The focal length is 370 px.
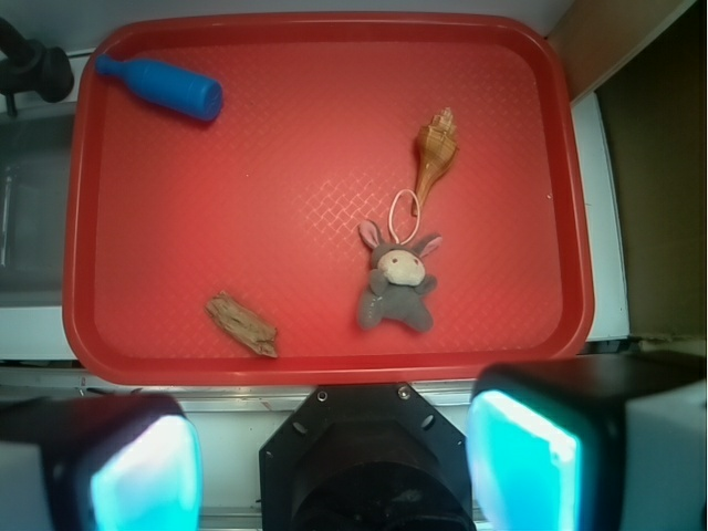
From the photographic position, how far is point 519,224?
28.9 centimetres

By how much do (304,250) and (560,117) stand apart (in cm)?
23.5

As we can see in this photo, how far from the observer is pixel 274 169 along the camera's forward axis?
290 millimetres

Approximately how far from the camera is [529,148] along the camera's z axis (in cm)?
29.4

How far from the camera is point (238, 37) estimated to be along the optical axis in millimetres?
303

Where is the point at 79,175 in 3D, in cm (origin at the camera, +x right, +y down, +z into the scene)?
(-20.4, -7.6, 27.6)

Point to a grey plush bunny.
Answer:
(396, 282)

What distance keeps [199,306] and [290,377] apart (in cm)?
8.9

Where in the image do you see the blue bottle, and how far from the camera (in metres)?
(162, 85), 0.273 metres

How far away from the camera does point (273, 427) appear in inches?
10.72

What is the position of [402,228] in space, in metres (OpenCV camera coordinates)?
(0.051, -0.033, 0.282)

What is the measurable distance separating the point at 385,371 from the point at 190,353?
0.482 ft

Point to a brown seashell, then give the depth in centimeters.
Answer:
(434,151), 27.2 centimeters

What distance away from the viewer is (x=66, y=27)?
29.4cm

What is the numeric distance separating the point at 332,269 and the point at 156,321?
142 millimetres

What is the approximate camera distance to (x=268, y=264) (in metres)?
0.282

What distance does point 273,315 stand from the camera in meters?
0.277
